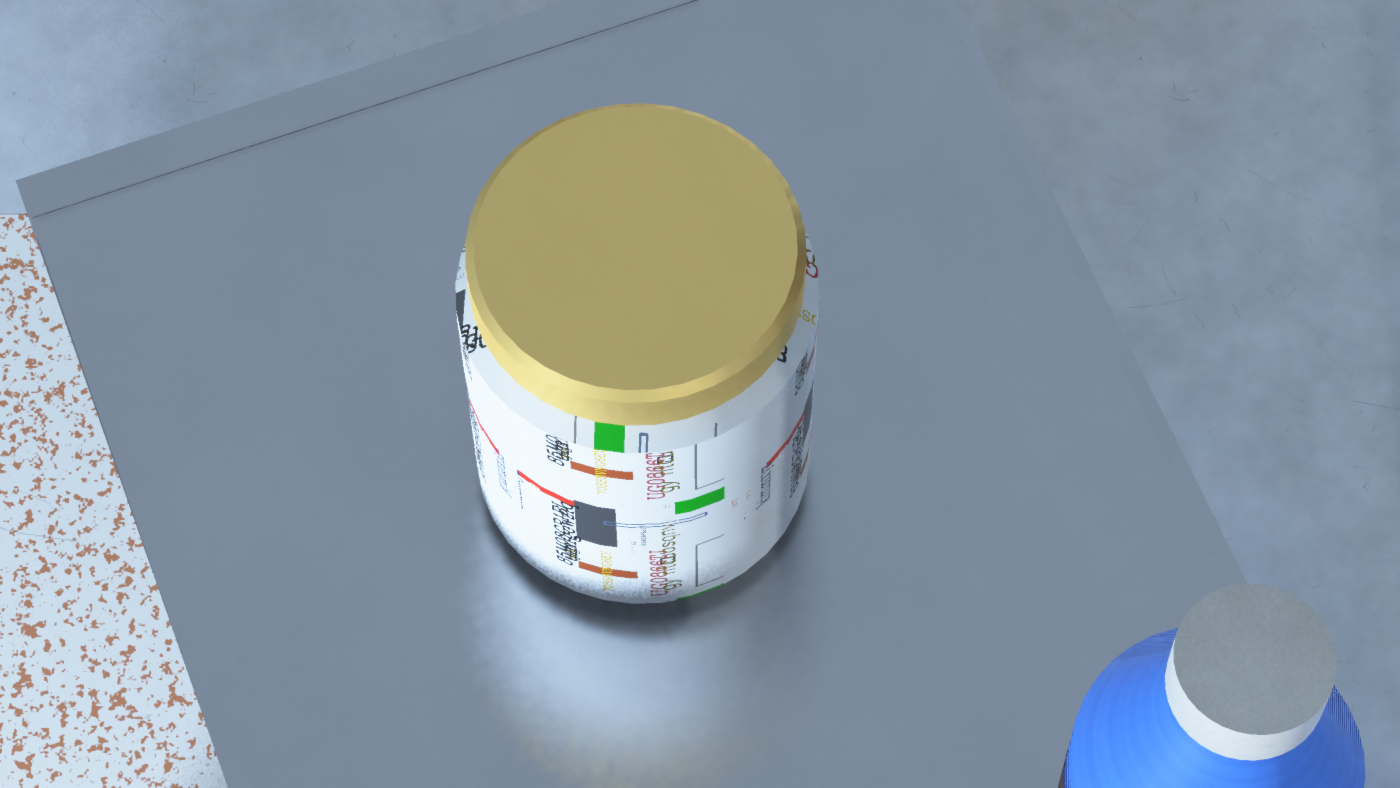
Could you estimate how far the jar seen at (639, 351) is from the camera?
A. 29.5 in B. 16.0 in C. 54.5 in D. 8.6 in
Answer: A.
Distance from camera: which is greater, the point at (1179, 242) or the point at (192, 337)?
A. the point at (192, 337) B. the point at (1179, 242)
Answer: B.
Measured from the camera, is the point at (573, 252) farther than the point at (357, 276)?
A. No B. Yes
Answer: A.
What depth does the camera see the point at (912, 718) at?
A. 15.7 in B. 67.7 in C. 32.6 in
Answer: C.
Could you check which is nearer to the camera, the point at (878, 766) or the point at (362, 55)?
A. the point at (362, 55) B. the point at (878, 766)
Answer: B.
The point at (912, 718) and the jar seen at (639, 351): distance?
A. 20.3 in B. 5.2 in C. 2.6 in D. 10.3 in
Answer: B.
